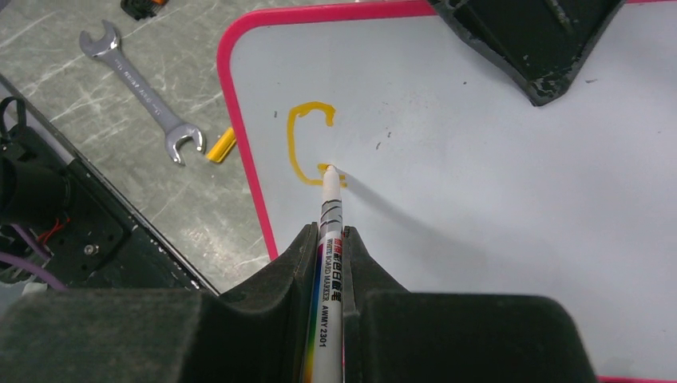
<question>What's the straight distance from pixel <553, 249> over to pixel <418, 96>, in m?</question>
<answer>Approx. 0.122 m.</answer>
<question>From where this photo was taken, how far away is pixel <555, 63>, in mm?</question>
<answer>Approx. 129 mm.</answer>
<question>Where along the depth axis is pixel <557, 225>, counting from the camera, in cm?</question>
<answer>Approx. 18.6 cm.</answer>
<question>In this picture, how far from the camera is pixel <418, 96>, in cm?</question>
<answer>Approx. 15.2 cm.</answer>
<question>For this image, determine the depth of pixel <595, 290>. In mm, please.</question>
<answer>Approx. 213 mm.</answer>
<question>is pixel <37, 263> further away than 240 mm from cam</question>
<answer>Yep.</answer>
